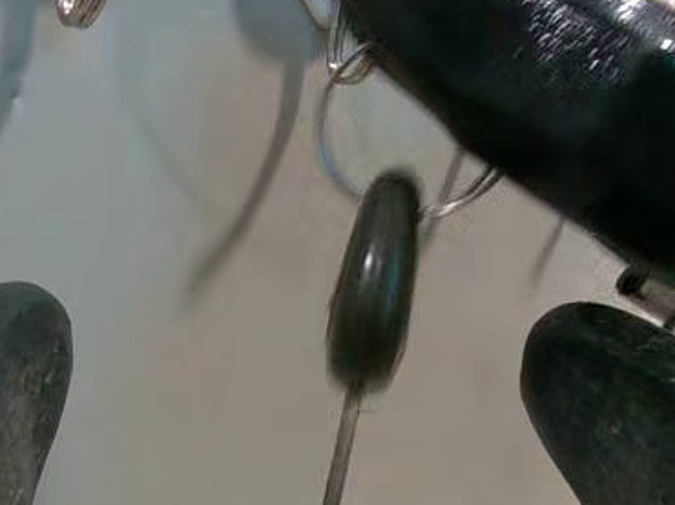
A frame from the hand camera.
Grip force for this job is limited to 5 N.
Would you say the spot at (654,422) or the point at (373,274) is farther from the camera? the point at (373,274)
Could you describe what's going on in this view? A dark, rounded piece with a thin straight shaft hangs in the middle, near thin metal rings and a large glossy black object at the upper right. Two dark gripper fingertips show at the lower left and lower right. The background is a plain pale surface with soft shadows on it.
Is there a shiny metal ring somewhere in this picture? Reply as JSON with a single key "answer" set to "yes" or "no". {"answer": "yes"}
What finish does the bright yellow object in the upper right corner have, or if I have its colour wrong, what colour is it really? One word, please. Black
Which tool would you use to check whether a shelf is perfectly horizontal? A spirit level
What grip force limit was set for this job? The grip force limit is 5 N.
